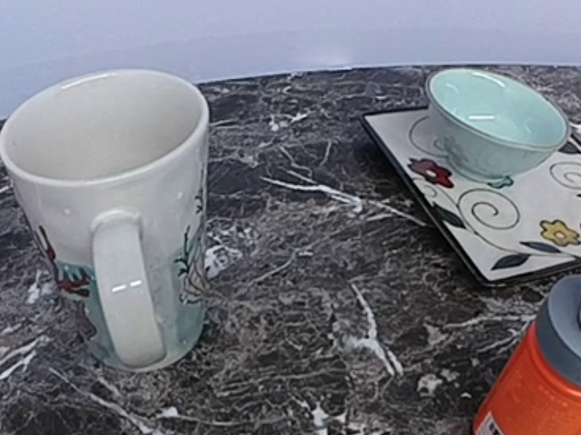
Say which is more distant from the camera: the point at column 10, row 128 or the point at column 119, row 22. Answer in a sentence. Depth comparison of the point at column 10, row 128 and the point at column 119, row 22: the farther is the point at column 119, row 22.
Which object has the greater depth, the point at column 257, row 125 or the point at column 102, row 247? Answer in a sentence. Of the point at column 257, row 125 and the point at column 102, row 247, the more remote from the camera is the point at column 257, row 125.
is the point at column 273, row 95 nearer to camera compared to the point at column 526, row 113 no
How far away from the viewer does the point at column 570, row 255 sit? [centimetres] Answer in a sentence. The camera is separated from the point at column 570, row 255 by 35.3 cm.
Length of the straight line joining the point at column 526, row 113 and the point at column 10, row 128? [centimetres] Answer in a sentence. The segment joining the point at column 526, row 113 and the point at column 10, row 128 has a length of 38.2 cm.
